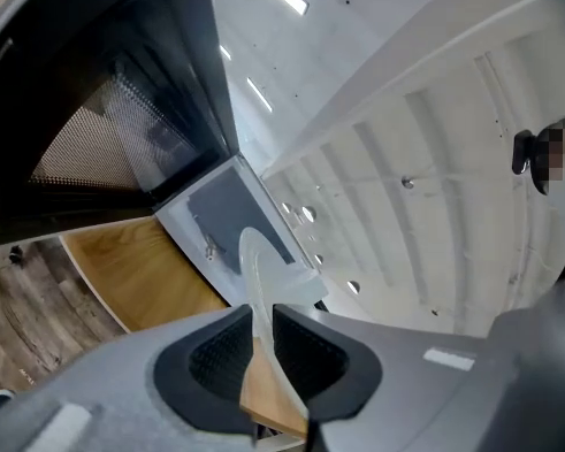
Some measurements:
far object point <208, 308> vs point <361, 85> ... Point <361, 85>.
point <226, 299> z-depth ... 42.5 centimeters.
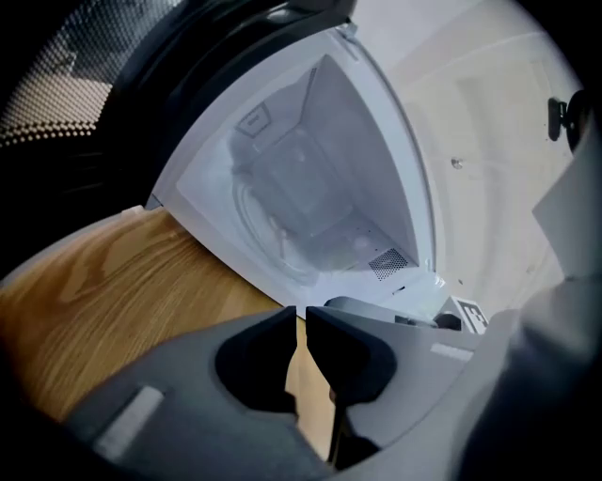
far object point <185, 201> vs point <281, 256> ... Point <281, 256>.
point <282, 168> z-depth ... 34.9 centimeters.
